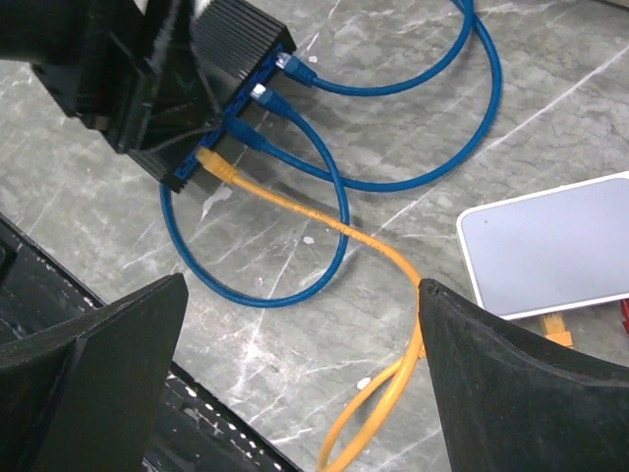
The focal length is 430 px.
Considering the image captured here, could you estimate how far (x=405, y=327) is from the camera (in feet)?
0.928

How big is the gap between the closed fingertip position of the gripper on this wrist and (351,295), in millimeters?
151

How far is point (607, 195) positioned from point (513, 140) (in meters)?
0.067

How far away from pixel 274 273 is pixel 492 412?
0.775 feet

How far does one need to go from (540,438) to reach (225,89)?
0.283 meters

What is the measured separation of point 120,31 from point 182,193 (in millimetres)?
159

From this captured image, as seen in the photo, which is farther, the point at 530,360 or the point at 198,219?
the point at 198,219

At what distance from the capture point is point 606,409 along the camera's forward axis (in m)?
0.052

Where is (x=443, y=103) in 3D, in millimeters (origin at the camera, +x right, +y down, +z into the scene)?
(91, -93, 299)

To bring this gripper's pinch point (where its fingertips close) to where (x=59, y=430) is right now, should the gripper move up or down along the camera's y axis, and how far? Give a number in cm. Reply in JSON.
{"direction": "down", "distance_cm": 1.8}

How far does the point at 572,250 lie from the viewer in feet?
0.788

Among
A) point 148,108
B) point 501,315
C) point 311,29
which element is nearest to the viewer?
point 148,108

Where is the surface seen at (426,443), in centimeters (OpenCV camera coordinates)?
(7.1, 13.2, 26.9)

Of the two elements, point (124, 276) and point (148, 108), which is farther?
point (124, 276)

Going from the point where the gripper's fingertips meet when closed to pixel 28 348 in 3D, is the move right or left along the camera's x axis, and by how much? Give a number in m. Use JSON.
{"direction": "left", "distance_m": 0.050}

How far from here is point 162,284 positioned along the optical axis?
0.131 m

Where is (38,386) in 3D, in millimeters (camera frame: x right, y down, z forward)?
(-47, 26, 72)

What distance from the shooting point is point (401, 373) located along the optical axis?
0.266 meters

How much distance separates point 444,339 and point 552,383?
0.053 metres

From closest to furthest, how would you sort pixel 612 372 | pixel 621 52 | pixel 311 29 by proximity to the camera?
1. pixel 612 372
2. pixel 621 52
3. pixel 311 29

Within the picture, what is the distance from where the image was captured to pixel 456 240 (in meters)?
0.282

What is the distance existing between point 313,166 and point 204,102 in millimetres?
83

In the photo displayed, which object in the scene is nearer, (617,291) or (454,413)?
(454,413)

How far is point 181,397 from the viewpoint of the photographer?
12.47 inches

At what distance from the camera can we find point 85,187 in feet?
1.218

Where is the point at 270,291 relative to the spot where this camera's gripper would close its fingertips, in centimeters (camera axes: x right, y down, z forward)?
(-2.6, 2.2, 16.2)

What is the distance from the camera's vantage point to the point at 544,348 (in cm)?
8.4
